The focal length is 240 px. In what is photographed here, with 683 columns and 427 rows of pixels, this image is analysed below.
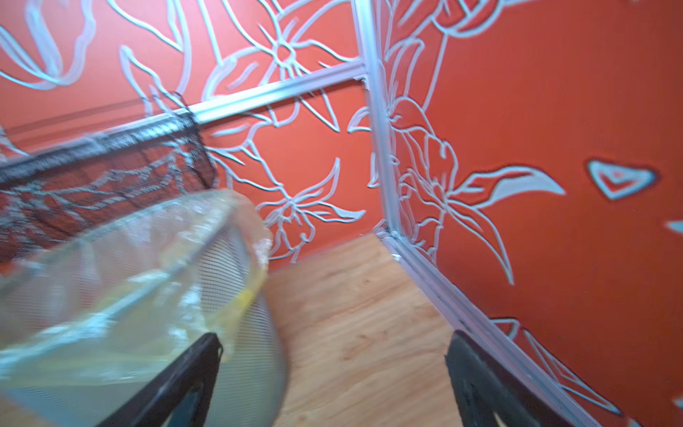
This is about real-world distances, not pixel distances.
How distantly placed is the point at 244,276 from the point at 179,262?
7.0 cm

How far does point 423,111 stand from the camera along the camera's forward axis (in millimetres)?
400

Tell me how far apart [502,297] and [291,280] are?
0.427 metres

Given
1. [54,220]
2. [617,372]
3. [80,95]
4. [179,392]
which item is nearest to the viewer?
[179,392]

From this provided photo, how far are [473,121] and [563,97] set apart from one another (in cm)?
10.4

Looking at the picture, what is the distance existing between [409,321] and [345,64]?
1.689ft

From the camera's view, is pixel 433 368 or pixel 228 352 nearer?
pixel 228 352

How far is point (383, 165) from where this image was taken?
615 mm

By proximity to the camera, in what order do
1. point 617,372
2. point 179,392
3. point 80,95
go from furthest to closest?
point 80,95 > point 617,372 > point 179,392

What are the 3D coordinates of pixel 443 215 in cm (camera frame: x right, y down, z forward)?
(20.2, 1.1, 44.3)

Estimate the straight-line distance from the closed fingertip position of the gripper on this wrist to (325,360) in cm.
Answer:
35.3

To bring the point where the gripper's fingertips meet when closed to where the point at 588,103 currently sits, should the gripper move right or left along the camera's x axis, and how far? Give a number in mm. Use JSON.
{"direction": "right", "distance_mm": 202}

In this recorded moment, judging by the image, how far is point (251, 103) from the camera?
0.503 meters

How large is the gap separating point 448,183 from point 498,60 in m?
0.182

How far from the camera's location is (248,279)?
0.900 ft

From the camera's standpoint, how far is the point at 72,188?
478 mm

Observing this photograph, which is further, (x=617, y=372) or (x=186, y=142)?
(x=186, y=142)

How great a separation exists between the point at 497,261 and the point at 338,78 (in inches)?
18.23

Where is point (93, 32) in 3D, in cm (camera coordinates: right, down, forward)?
(-41.1, -28.0, 40.6)

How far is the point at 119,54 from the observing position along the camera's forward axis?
0.426 meters

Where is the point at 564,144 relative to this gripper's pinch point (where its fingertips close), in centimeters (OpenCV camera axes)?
(20.7, -10.4, 12.0)

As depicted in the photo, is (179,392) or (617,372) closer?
(179,392)

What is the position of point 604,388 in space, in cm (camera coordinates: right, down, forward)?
(28.5, 17.7, 25.2)

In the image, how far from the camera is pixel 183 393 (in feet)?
0.244

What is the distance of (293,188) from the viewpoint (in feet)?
2.001

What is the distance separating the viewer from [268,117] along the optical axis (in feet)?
1.749

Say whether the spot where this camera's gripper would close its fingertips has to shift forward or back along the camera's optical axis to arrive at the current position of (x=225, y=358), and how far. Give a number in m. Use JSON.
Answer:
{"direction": "forward", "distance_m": 0.184}
